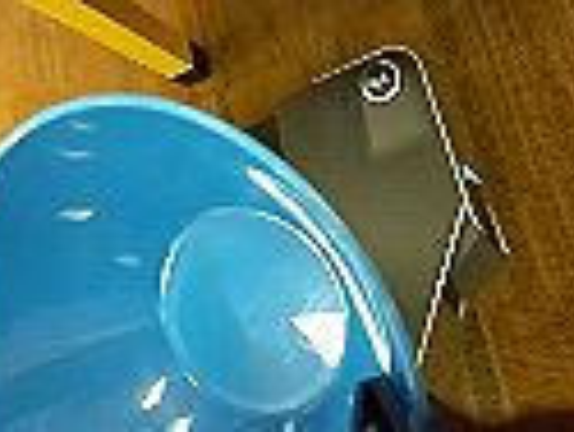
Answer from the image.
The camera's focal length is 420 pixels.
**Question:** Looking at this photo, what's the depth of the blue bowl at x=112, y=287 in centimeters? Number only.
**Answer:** 19.5

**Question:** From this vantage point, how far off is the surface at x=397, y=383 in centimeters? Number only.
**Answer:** 11.6

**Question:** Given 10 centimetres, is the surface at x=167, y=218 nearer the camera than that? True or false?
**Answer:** false

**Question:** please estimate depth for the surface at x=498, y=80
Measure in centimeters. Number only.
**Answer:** 70.6

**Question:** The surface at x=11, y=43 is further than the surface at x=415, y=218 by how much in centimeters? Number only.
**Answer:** 104.3

